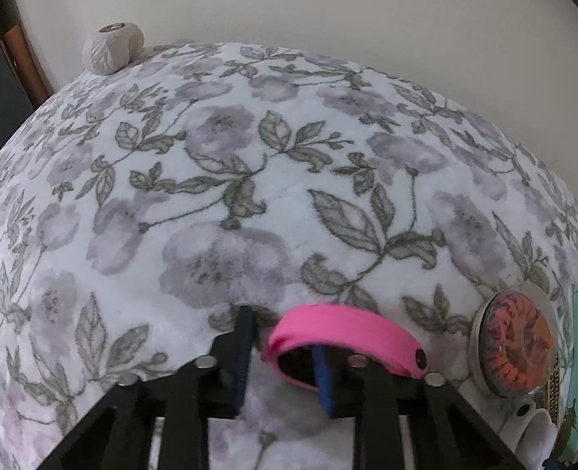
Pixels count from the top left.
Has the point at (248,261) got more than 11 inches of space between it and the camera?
No

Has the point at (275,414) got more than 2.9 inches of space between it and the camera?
Yes

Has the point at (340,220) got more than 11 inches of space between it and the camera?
No

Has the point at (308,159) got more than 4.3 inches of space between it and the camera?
Yes

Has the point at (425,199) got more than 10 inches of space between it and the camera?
No

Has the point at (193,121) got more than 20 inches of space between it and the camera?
No

